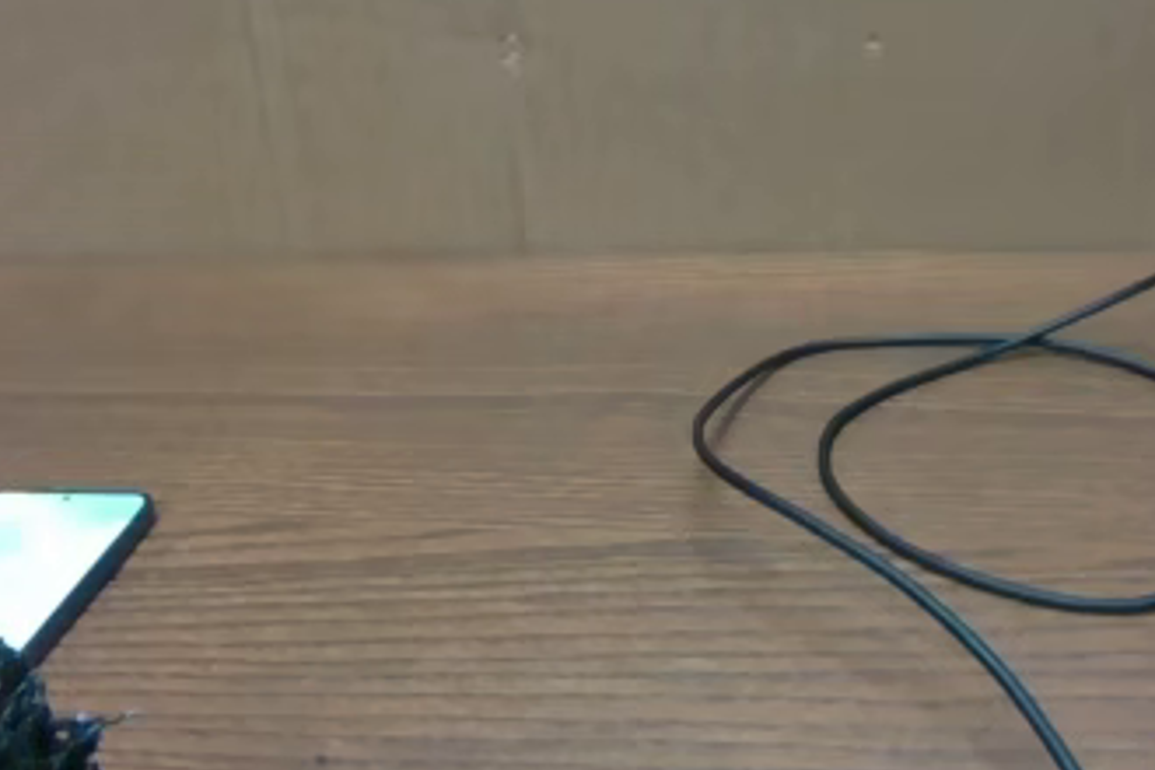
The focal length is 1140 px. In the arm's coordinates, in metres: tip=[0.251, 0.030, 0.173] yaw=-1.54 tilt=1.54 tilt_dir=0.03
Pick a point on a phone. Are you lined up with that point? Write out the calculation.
Phone: pixel (19, 565)
Going straight down, the gripper lands: below the image
Gap right in the image ~ -0.237 m
Gap up in the image ~ 0.256 m
Image right, in the arm's axes = (cos(yaw), sin(yaw)) = (cos(-1.54), sin(-1.54)) = (0.031, -1.000)
Image up, in the arm's axes = (-sin(yaw), cos(yaw)) = (1.000, 0.031)
Move = gap right * image right + gap up * image up = -0.237 * (0.031, -1.000) + 0.256 * (1.000, 0.031) = (0.249, 0.245) m
New position = tip + move = (0.251, 0.030) + (0.249, 0.245) = (0.500, 0.275) m
Distance to move = sqrt(0.249**2 + 0.245**2) = 0.349 m
Lined up (within 0.02 m)? 0.349 >= 0.02, so no
